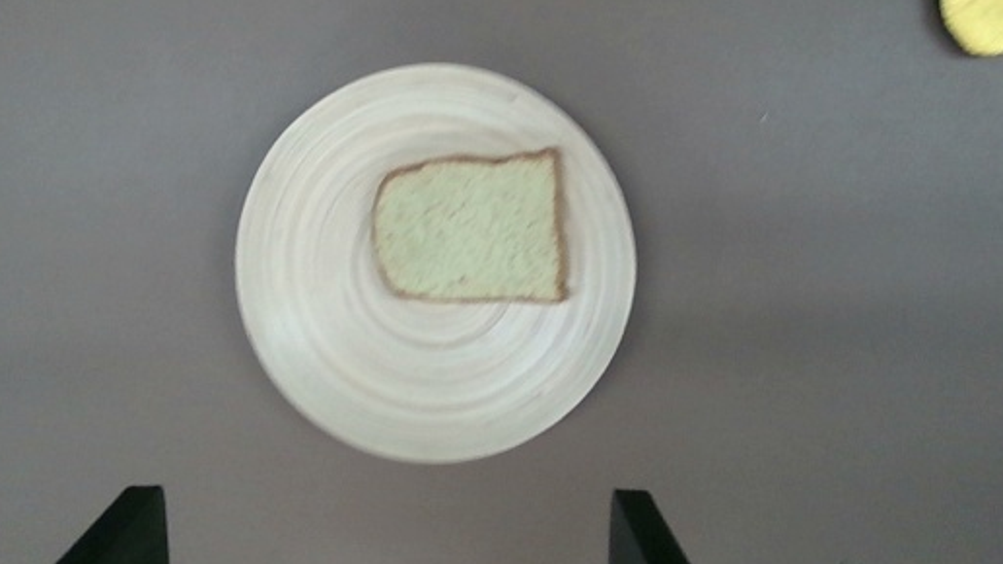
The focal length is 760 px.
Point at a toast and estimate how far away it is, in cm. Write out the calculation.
Pixel: (473, 230)
Opposite edges: (371, 238), (562, 225)
Size in pixels = √((562 - 371)² + (238 - 225)²) = 191 px
True size ≈ 14.3 cm
Depth = focal length · true size / size in pixels = 760 · 14.3 / 191 = 56.9 cm
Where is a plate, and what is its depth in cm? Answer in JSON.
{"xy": [335, 302], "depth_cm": 59.9}
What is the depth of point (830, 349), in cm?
59.6
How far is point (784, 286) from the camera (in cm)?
59.3
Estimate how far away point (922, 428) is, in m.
0.599
